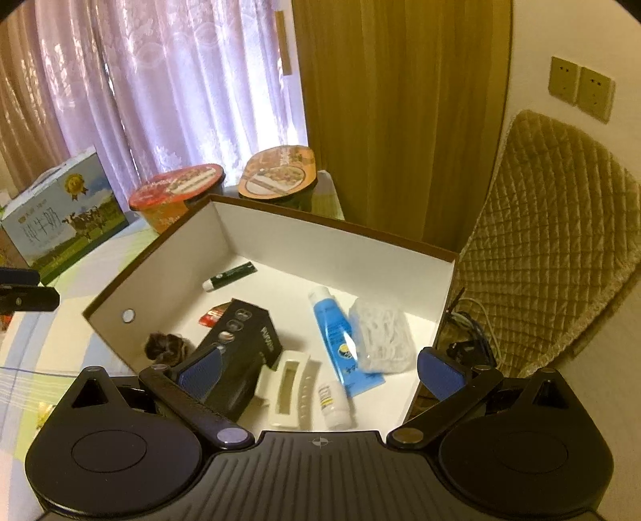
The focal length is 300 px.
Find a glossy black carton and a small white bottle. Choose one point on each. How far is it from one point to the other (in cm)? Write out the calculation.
Glossy black carton: pixel (240, 353), depth ≈ 26.8 cm
Small white bottle: pixel (335, 405), depth ≈ 27.3 cm
Difference in the image plane ≈ 10.4 cm
Depth difference = 27.3 - 26.8 = 0.5 cm
Total distance = √(difference in the image plane² + depth difference²) = √(10.4² + 0.5²) = 10.4 cm
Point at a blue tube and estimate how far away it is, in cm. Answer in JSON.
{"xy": [335, 336], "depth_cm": 33.9}
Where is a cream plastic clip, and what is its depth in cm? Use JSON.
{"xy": [291, 389], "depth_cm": 29.7}
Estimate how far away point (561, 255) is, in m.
0.434
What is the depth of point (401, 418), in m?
0.275
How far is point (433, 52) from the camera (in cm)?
46.7
